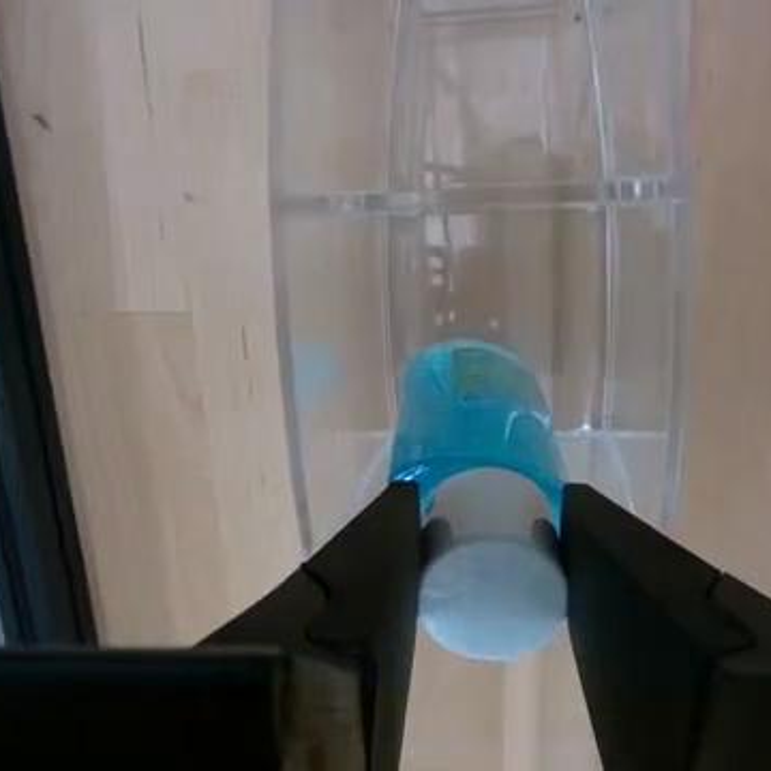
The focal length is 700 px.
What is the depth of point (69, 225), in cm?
20.7
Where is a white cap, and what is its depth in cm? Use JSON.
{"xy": [493, 585], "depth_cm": 9.7}
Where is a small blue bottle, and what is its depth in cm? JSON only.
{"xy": [474, 448], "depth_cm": 11.8}
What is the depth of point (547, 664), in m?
0.221
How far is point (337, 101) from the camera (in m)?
0.187
